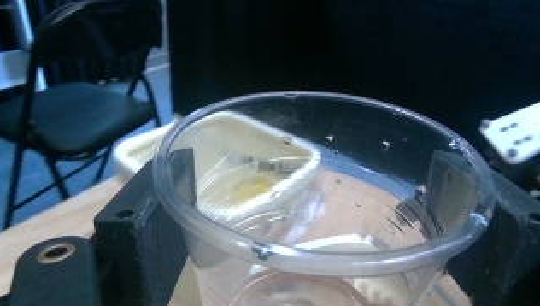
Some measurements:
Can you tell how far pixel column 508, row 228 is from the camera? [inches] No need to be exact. 3 in
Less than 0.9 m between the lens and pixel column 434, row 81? No
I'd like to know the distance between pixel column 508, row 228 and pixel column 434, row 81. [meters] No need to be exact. 1.20 m
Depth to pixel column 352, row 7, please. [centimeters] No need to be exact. 128 cm
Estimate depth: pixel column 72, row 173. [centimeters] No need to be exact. 149 cm
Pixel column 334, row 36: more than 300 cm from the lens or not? No
